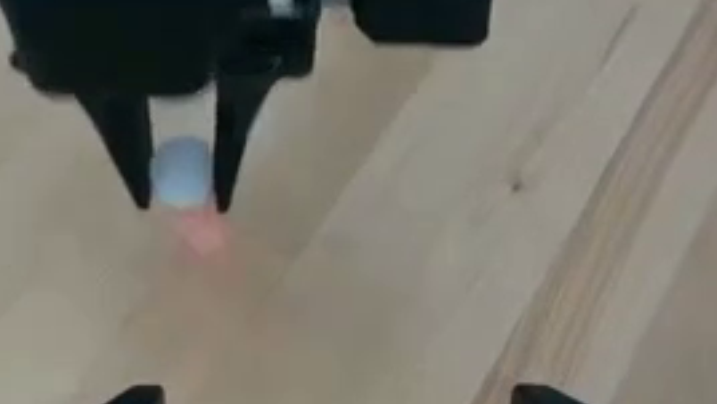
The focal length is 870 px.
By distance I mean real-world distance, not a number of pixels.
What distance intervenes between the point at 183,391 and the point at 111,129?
11.8 cm

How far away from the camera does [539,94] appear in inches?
17.00

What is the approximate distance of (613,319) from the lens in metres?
0.378

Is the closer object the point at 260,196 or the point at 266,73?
the point at 266,73

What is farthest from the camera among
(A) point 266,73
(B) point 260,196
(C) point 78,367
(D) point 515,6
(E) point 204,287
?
(D) point 515,6

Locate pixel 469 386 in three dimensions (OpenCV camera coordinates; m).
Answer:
(0.045, 0.076, 0.358)

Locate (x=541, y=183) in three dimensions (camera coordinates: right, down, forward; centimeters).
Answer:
(8.1, -0.7, 40.8)

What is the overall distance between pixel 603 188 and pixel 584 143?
0.024 metres

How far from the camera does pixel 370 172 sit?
0.404 metres

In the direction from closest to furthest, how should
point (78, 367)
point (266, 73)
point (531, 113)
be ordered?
point (266, 73), point (78, 367), point (531, 113)

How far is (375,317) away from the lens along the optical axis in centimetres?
36.9

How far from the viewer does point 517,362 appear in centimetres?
36.5

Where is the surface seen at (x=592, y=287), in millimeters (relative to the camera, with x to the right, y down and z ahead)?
(99, 38, 385)

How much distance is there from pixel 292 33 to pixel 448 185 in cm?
16.0

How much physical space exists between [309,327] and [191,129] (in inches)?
4.15

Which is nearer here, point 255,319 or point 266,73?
point 266,73

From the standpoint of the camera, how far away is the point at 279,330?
0.363 m

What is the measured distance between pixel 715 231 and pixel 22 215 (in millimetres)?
310

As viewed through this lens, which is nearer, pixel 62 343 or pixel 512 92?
pixel 62 343

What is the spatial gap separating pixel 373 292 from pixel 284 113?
0.099 meters

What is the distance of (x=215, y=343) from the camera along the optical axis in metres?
0.357

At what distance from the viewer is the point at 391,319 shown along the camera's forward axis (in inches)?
14.53

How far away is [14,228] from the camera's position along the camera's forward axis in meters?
0.376
